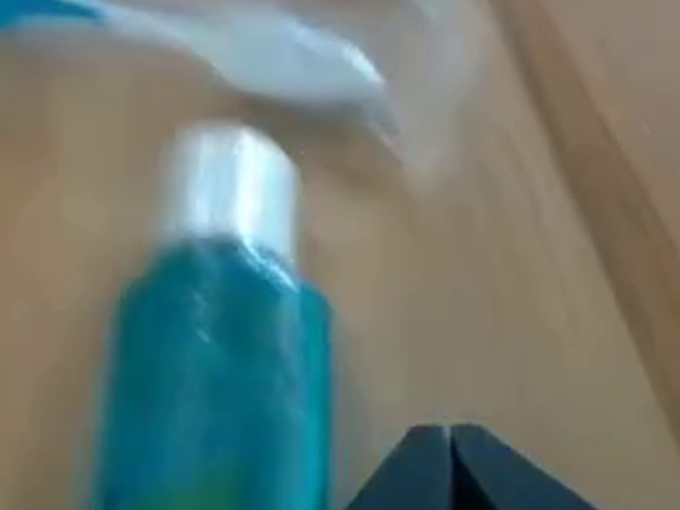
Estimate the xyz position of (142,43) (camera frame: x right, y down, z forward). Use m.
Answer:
(-0.040, -0.043, 0.180)

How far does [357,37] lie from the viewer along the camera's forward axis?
0.168 m

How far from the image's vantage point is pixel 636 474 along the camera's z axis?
111mm

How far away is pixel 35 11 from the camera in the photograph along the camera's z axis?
6.78 inches

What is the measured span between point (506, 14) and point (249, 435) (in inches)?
3.95

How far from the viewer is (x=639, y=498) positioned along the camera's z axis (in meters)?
0.110

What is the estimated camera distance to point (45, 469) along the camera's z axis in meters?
0.127

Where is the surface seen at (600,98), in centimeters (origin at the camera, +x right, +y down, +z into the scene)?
(4.5, -2.7, 14.8)

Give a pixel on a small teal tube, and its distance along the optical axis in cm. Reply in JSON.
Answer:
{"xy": [200, 451], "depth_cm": 10.3}

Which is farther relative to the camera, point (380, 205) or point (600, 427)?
point (380, 205)

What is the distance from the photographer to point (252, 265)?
4.74 inches

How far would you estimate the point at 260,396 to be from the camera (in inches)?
4.25

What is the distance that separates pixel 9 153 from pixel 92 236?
0.102 ft

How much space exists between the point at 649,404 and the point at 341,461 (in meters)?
0.044

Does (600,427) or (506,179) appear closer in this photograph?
(600,427)

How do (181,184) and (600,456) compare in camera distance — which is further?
(181,184)

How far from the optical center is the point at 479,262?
0.441 feet

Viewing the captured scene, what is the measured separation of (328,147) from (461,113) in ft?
0.080
